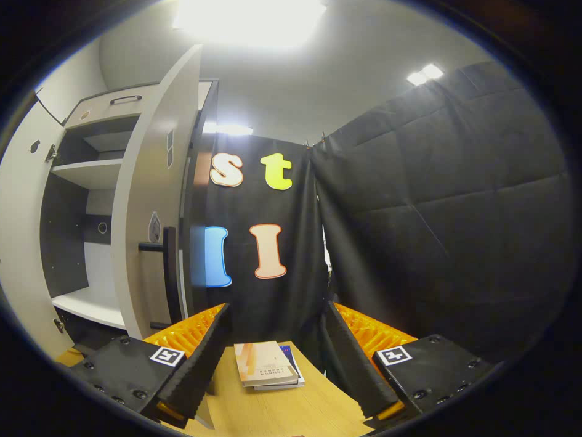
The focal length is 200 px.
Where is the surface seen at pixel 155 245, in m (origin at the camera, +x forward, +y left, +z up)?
(0.150, 0.126, -0.028)

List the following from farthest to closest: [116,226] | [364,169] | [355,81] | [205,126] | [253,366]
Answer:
1. [355,81]
2. [364,169]
3. [253,366]
4. [205,126]
5. [116,226]

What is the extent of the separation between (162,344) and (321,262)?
107.7 centimetres

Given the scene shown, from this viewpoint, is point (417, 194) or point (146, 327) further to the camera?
point (417, 194)

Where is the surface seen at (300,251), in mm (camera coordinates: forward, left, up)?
(1077, -56, -206)

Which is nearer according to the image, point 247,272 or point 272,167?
point 247,272

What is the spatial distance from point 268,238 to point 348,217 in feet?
1.426

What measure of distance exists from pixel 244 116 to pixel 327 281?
2.391 meters

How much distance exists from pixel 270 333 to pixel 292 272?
1.339 feet

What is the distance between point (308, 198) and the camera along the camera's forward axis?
3.932 ft

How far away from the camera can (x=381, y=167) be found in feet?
2.586

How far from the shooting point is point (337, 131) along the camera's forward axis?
1.096 meters

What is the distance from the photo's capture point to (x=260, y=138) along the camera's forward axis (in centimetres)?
124.3

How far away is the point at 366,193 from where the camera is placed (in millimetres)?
852

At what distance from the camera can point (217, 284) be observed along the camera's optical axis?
76.7 centimetres

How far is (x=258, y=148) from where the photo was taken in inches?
47.33

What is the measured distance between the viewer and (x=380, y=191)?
30.84 inches

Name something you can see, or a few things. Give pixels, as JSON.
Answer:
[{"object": "wooden table", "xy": [278, 409]}, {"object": "cabinet", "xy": [93, 175]}]
